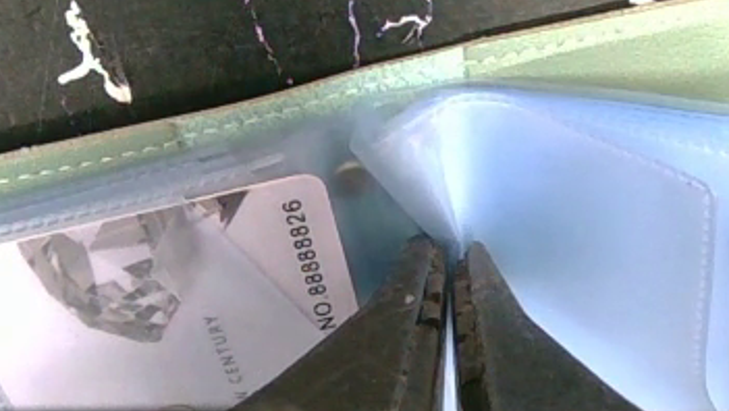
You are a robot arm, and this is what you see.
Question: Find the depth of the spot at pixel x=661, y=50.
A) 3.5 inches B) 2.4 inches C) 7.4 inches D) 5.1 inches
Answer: D)

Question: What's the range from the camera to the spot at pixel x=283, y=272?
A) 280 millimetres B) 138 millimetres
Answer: B)

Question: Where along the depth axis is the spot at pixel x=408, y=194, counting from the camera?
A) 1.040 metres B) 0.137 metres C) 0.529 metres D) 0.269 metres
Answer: B)

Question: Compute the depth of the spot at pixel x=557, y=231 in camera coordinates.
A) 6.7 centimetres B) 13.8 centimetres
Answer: B)

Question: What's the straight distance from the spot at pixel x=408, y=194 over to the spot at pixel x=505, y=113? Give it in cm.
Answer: 1.9 centimetres

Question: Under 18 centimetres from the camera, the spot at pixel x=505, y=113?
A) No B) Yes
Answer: B)

